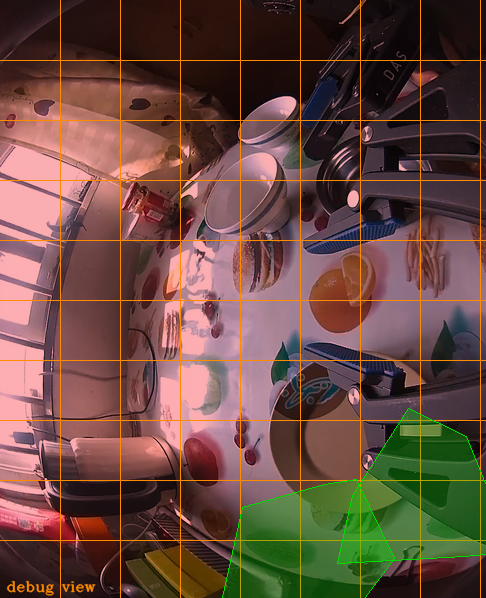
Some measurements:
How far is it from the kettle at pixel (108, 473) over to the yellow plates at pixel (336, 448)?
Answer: Approximately 0.312 meters
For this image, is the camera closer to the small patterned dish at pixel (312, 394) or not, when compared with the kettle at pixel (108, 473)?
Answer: Yes
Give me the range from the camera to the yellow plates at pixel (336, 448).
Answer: Approximately 0.154 meters
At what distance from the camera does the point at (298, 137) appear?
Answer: Approximately 0.296 meters
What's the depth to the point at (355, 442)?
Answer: Approximately 0.146 meters
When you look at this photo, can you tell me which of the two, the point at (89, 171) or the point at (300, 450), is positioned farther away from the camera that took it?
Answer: The point at (89, 171)
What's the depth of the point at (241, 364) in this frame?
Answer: Approximately 0.271 meters
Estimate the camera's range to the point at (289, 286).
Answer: Approximately 0.252 meters
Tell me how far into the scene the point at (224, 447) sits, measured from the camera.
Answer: Approximately 0.256 meters
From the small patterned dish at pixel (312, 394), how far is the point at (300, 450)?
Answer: Approximately 0.057 meters
